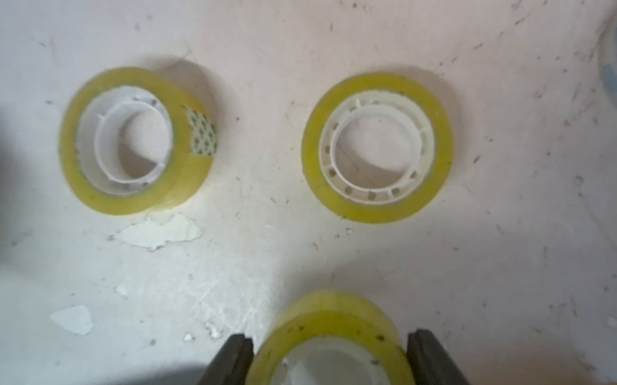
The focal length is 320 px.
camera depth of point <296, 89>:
119 mm
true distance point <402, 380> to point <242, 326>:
66 mm
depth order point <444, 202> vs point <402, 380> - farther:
Point <444, 202>
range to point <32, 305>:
137 mm
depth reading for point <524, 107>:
107 mm
